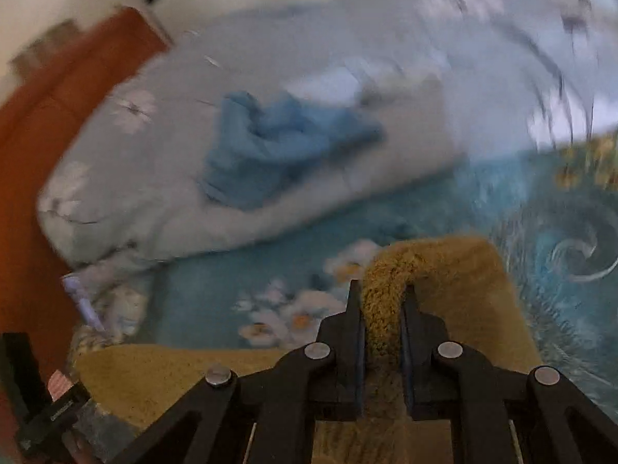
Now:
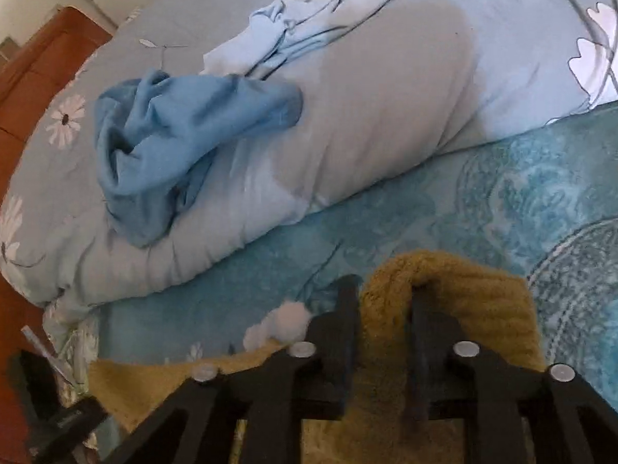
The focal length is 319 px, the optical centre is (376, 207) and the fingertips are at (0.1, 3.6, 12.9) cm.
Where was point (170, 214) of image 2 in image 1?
[278, 189]
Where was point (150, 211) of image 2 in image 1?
[265, 185]
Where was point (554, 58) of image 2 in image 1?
[520, 122]
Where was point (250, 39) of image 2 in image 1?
[339, 85]
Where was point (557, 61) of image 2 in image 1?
[521, 125]
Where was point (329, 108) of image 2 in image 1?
[400, 137]
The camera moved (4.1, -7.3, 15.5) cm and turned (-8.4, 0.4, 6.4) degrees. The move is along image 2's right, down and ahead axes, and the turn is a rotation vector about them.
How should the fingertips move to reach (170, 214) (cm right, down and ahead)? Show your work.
In image 1: (278, 189)
Lens distortion: too large to triangulate
Estimated depth: about 22.5 cm
Right of the camera: about -17.2 cm
Down from the camera: about 0.6 cm
From the fingertips = (right, down, depth) - fingertips = (-17.2, 0.6, 22.5) - (0.1, 3.6, 12.9) = (-17.3, -3.0, 9.6) cm
Would closing now pinch that exact spot? no
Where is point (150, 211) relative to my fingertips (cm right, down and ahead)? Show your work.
In image 1: (265, 185)
Lens distortion: too large to triangulate
Estimated depth: about 22.0 cm
Right of the camera: about -19.2 cm
Down from the camera: about 0.3 cm
From the fingertips = (right, down, depth) - fingertips = (-19.2, 0.3, 22.0) - (0.1, 3.6, 12.9) = (-19.3, -3.3, 9.1) cm
Would closing now pinch that exact spot? no
